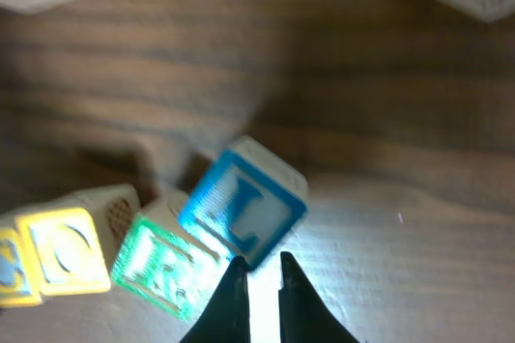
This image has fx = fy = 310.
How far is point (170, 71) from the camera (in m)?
0.12
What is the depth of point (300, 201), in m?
0.09
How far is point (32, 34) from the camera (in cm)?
12.5
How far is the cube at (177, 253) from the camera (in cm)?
10.0
